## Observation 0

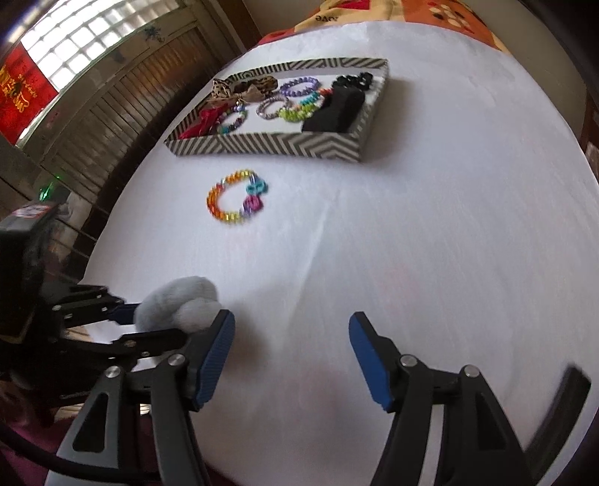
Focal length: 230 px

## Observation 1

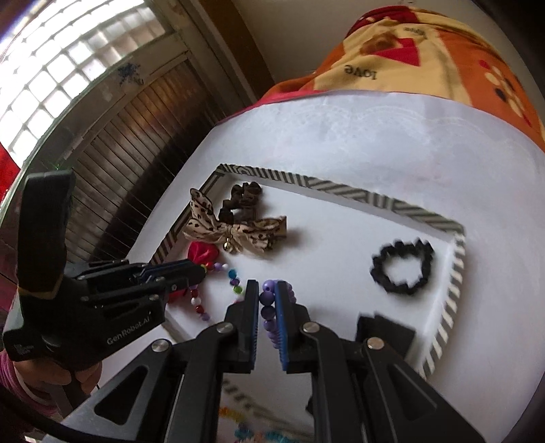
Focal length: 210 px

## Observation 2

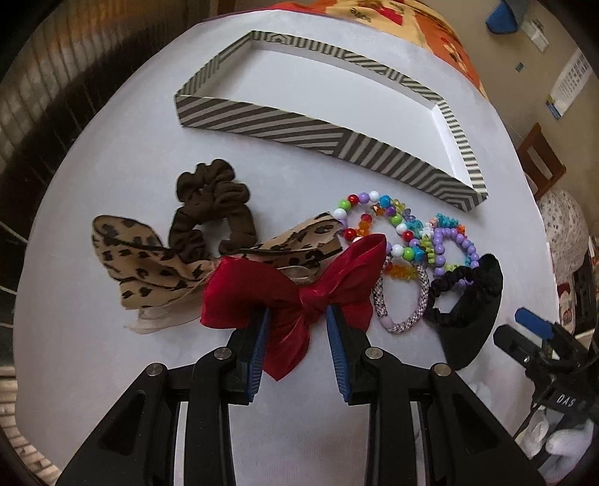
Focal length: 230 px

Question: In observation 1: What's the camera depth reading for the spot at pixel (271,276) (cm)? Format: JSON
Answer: {"value_cm": 22.1}

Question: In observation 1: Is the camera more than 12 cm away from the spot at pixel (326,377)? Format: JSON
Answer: {"value": false}

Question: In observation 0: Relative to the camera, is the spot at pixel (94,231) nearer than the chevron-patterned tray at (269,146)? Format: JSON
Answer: {"value": false}

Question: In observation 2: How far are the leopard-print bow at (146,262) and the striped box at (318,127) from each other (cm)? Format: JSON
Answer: {"value_cm": 15.3}

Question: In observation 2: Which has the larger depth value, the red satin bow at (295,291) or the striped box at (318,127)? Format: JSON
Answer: {"value": "striped box"}

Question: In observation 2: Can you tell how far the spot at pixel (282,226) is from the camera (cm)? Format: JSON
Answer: {"value_cm": 16.1}

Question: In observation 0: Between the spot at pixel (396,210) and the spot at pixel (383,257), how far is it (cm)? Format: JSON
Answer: {"value_cm": 4.5}

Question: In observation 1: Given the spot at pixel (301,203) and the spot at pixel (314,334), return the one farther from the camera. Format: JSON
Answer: {"value": "spot at pixel (301,203)"}

